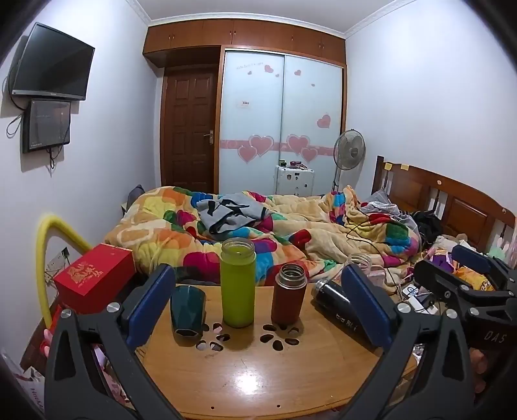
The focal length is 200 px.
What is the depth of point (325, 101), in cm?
206.4
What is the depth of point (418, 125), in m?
1.054
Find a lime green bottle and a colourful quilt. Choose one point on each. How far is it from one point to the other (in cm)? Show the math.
Lime green bottle: pixel (237, 253), depth ≈ 30.3 cm
Colourful quilt: pixel (315, 232), depth ≈ 79.5 cm
Offset across the image ≈ 26.6 cm
Depth offset = 79.5 − 30.3 = 49.2 cm
Total distance = √(offset across the image² + depth offset²) = √(26.6² + 49.2²) = 55.9 cm
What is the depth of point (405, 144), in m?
1.239
